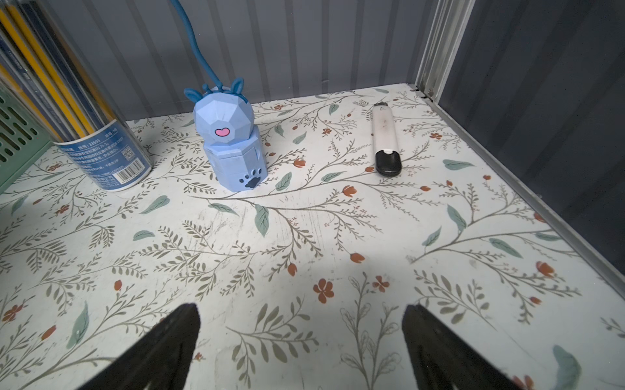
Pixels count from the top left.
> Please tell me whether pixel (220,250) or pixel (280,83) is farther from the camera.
Pixel (280,83).
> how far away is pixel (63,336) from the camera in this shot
169 mm.
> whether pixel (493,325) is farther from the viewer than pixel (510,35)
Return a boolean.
False
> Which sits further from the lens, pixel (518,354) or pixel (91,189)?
Pixel (91,189).
